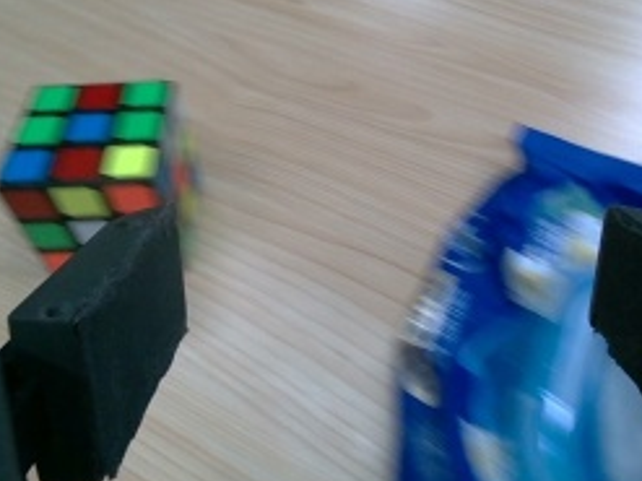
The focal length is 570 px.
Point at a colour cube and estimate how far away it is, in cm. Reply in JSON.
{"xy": [97, 167], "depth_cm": 19.5}
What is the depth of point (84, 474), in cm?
6.7
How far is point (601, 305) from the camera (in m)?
0.10
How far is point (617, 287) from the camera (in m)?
0.09
